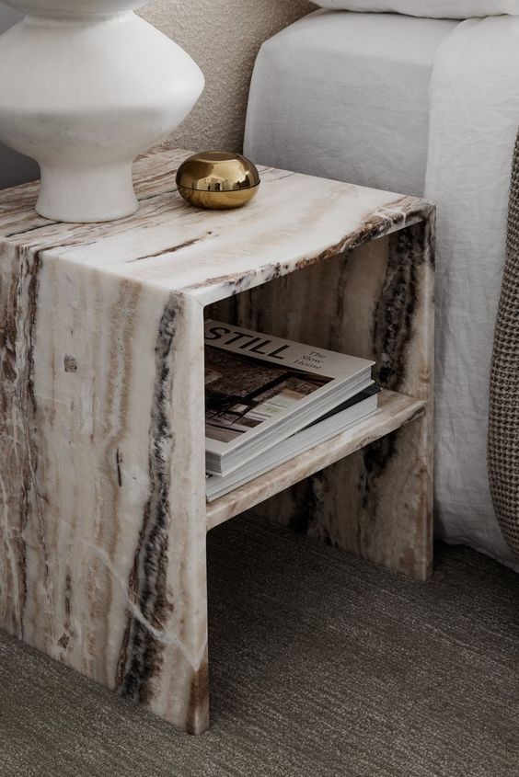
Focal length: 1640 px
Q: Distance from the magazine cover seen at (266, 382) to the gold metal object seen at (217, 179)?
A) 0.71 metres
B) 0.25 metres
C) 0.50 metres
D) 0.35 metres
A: B
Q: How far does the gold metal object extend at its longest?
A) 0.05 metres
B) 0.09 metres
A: B
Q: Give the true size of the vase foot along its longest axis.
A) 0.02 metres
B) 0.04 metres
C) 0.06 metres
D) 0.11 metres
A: D
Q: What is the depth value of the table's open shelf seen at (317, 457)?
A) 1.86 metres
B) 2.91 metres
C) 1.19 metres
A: A
